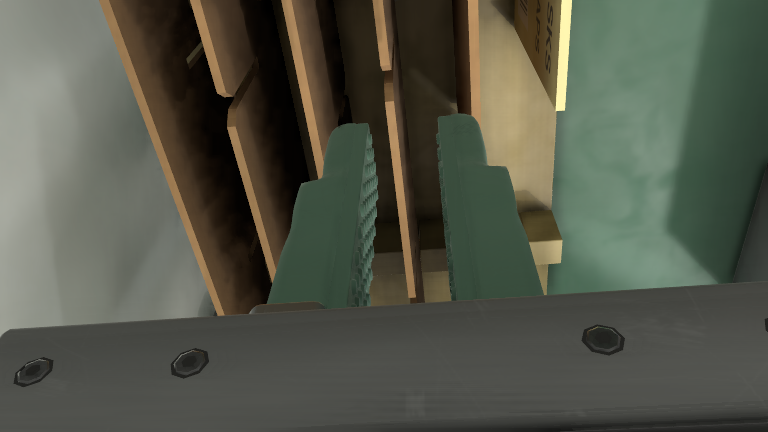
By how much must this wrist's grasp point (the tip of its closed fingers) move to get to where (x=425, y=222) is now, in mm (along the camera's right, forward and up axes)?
(17, 169, -21)

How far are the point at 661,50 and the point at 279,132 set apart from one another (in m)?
0.186

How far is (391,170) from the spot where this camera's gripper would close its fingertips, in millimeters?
154

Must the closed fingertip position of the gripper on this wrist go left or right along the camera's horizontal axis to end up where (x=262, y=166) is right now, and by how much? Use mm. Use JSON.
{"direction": "left", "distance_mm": 54}

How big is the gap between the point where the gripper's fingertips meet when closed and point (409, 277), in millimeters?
90

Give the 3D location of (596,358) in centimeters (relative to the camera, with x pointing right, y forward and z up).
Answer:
(2.4, 6.8, -1.6)

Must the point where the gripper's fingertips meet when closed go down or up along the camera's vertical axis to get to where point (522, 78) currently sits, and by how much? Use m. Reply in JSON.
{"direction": "up", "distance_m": 0.049}

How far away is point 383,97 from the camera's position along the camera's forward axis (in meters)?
0.293

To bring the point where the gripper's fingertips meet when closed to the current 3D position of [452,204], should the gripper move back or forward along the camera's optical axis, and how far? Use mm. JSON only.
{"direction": "back", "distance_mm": 42}

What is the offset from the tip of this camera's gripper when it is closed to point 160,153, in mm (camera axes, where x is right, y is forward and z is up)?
(-86, 49, 5)

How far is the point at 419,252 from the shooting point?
0.339 m

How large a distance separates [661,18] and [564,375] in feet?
0.855

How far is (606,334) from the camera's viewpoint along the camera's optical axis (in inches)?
2.75

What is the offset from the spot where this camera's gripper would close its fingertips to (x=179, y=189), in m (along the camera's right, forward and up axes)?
(-0.082, 0.058, -0.008)

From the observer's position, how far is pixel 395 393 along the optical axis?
0.219 ft

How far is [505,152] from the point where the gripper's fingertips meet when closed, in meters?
0.158

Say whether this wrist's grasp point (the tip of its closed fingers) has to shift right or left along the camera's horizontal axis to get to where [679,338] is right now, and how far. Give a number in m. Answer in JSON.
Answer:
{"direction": "right", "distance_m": 0.028}

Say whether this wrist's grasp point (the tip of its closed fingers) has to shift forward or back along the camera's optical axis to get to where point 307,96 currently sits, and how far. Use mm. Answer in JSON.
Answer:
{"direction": "forward", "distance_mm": 35}

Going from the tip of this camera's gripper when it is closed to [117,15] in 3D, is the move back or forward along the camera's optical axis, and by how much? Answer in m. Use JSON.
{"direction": "forward", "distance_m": 0.023}

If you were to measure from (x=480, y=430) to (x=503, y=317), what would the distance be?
0.016 metres
